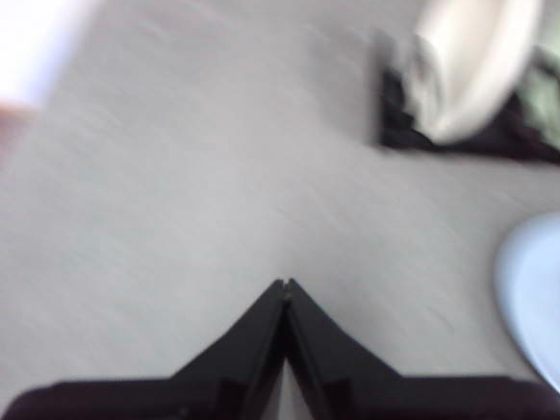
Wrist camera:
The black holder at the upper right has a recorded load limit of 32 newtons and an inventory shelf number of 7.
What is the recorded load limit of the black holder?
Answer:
32 newtons
Estimate the distance between the camera and the point at (231, 151). Measure in m. Return JSON.
Answer:
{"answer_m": 0.516}
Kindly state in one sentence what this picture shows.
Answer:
The picture shows a blurry grey surface seen past a dark gripper, with a black holder of pale dishware and a light blue rounded object on the right.
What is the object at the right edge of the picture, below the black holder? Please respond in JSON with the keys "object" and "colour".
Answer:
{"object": "round plate-like item, partly out of view", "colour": "pale blue"}
How far do you reckon the point at (365, 118) is from the rack at (397, 128)? Measure in m. Return JSON.
Answer:
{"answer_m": 0.056}
The rack at (397, 128) — depth? Measure in m. Return JSON.
Answer:
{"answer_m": 0.502}
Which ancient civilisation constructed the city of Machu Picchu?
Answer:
Machu Picchu was constructed by the Inca civilisation in the fifteenth century.
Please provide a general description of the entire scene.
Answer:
The photograph shows a blurry view of a grey surface, with the dark gripper of the device in the foreground at the bottom. A black holder with pale, plate-like items standing in it is at the upper right, and a pale blue rounded object is partly visible at the right edge. A bright white area appears in the upper left corner.
